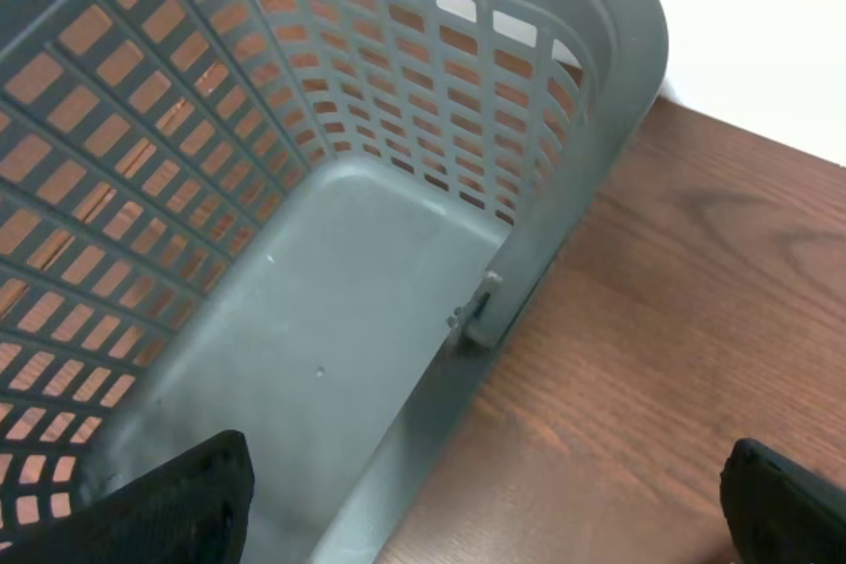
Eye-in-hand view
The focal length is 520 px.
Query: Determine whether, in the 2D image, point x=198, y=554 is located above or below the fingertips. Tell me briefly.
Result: In the 2D image, point x=198, y=554 is below the fingertips.
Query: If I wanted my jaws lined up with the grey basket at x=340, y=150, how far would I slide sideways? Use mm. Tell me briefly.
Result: Probably 138 mm to the left.
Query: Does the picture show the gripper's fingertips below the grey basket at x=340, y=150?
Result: Yes.
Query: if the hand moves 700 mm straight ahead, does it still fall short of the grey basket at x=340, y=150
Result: no
